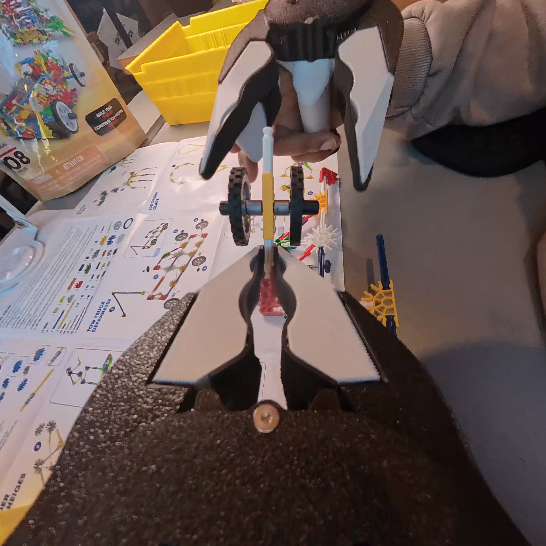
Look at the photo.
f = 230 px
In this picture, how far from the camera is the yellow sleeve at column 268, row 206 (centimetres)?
13.2 centimetres.
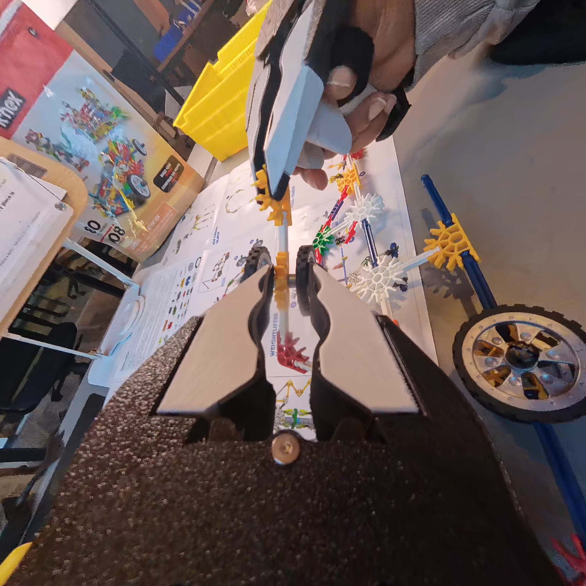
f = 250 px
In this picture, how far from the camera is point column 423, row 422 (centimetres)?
6.1 centimetres.
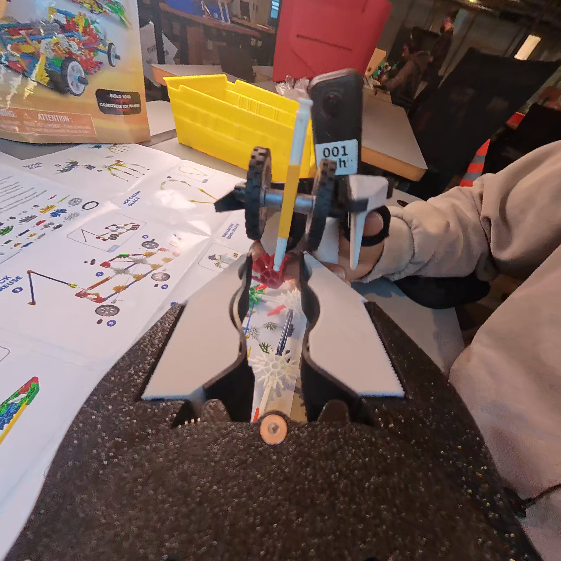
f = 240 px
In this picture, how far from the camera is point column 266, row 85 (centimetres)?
80.3 centimetres.
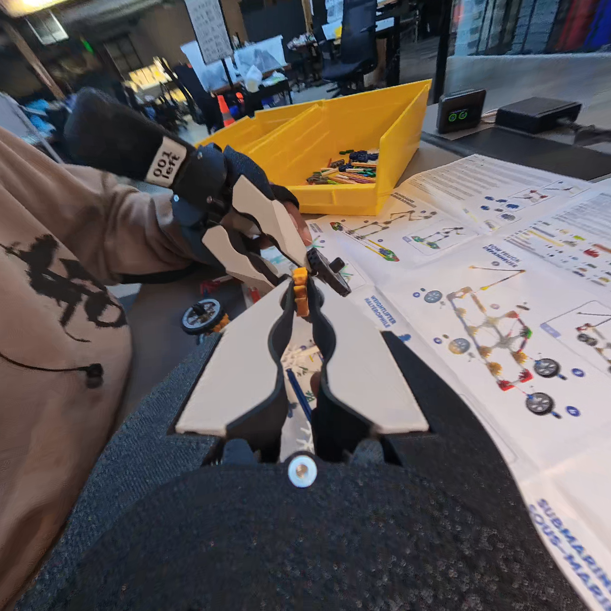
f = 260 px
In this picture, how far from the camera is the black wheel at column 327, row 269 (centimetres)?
18.7 centimetres.
